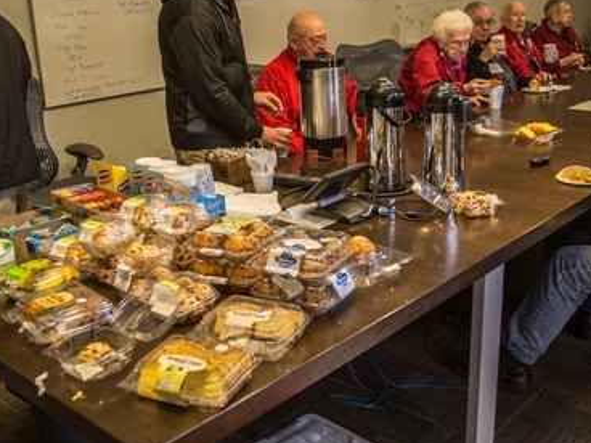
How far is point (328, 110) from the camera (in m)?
2.336
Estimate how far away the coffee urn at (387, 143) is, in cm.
199.8
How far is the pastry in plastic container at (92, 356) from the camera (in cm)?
125.0
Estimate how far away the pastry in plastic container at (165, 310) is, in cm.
137.3
